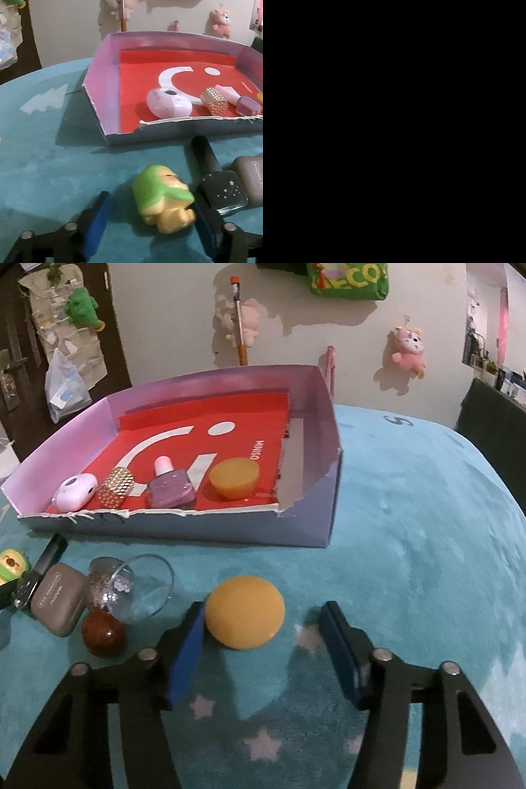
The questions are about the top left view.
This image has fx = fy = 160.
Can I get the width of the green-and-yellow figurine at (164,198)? Approximately 3.5 centimeters
